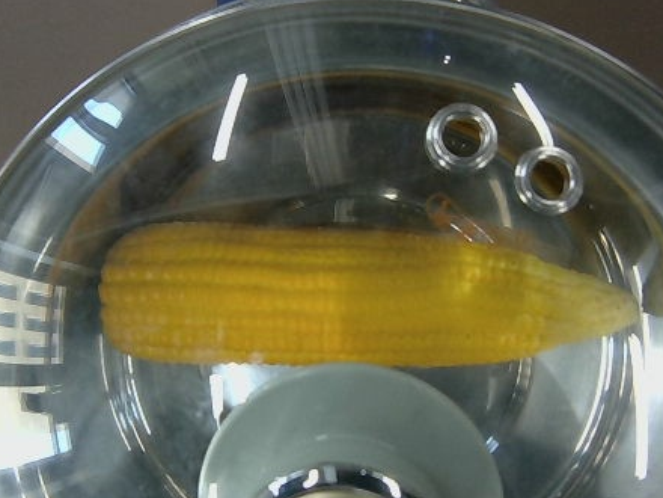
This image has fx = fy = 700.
* **depth excess of the surface at (x=398, y=313) over the surface at (x=348, y=473):** 8.7 centimetres
* **straight-line distance the surface at (x=348, y=473) to the surface at (x=494, y=329):** 10.7 centimetres
* **farther from camera (the surface at (x=494, y=329) vs the surface at (x=29, y=150)):** the surface at (x=494, y=329)
* **depth of the surface at (x=538, y=331):** 22.8 centimetres
* **camera range to the surface at (x=309, y=388):** 15.5 centimetres
* **lens-to-surface at (x=577, y=88) distance:** 18.1 centimetres
